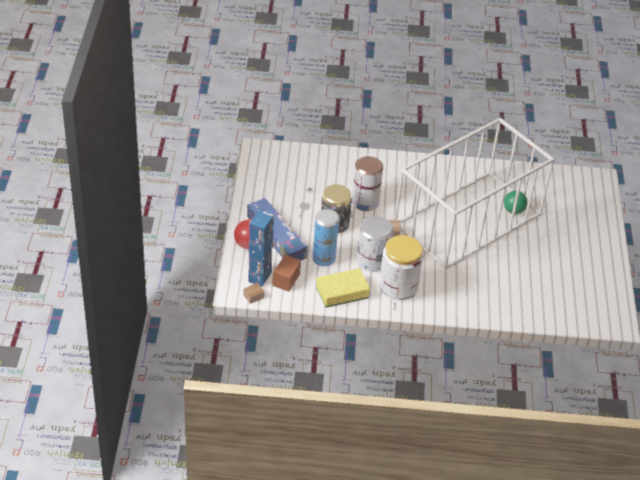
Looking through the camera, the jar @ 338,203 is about 2.9 m away.
